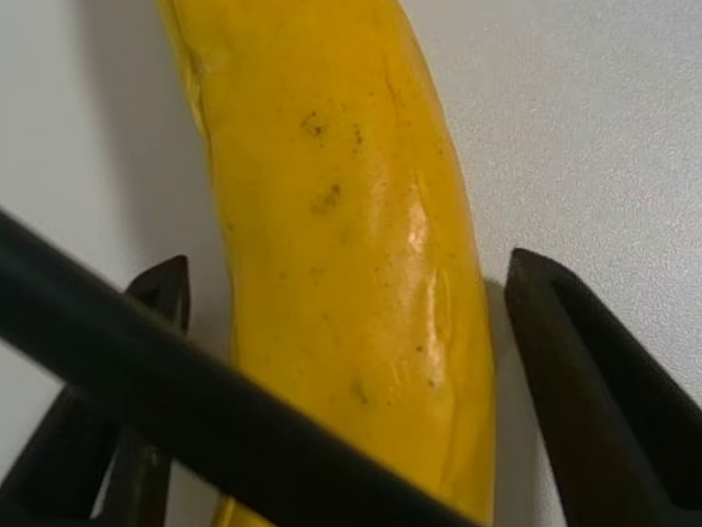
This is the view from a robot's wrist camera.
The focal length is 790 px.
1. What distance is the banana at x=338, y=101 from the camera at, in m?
Its depth is about 0.111m.
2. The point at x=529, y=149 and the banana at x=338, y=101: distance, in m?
I'd say 0.046m.
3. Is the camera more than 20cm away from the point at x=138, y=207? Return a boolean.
false
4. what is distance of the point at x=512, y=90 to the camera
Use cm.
It's 14.6cm away.
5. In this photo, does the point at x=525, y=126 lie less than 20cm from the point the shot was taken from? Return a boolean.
true
